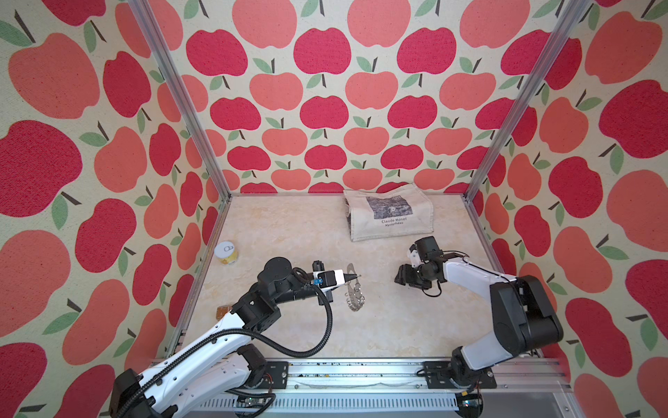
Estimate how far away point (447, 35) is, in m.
0.801
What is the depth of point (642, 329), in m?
0.558
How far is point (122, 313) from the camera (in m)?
0.677
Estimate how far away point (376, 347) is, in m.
0.802
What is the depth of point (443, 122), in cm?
100.5
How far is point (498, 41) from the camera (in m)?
0.804
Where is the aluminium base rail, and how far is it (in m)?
(302, 375), 0.766 m
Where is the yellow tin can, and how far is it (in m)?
(226, 251), 0.971 m
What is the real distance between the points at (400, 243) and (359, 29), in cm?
76.8
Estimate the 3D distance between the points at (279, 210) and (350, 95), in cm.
57.1
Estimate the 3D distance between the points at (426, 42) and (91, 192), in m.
1.015
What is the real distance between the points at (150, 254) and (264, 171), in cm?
57.7
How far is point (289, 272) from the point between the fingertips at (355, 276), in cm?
18.8
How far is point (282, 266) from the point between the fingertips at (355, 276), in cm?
19.7
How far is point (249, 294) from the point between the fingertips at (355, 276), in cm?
25.2
